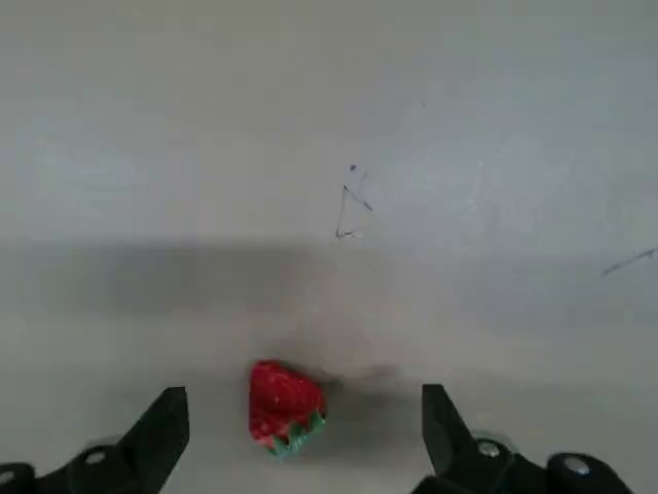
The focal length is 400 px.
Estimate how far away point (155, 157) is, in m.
0.168
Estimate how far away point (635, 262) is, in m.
0.167
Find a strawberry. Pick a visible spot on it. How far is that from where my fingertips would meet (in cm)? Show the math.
Where the fingertips would meet: at (308, 388), depth ≈ 15.6 cm
Strawberry: at (285, 404), depth ≈ 15.6 cm
Ahead = object depth - fingertip depth = 15.6 - 15.6 = 0.0 cm
Right of the fingertips ≈ -0.9 cm
Down from the fingertips ≈ 0.7 cm
Distance = sqrt(ahead^2 + right^2 + down^2) = sqrt(0.0^2 + (-0.9)^2 + 0.7^2) = 1.1 cm
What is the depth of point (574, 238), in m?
0.167
